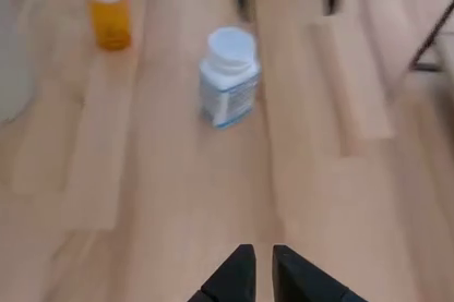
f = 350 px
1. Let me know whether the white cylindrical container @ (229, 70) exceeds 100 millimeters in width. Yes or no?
no
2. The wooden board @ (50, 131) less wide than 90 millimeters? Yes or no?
yes
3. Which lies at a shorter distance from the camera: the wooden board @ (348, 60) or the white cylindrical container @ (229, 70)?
the white cylindrical container
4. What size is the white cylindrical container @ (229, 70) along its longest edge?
87 millimeters
